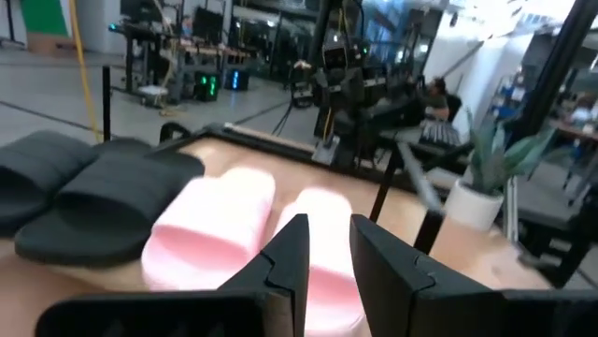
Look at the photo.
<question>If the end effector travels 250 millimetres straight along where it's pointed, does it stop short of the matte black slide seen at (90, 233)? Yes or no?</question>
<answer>no</answer>
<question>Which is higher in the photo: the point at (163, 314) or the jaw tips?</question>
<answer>the jaw tips</answer>
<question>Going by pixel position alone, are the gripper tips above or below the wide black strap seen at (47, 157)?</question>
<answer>below</answer>
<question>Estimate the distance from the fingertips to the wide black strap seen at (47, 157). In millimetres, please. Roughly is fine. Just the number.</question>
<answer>313</answer>
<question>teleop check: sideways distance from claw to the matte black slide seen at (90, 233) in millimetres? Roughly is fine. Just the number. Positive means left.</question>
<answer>204</answer>
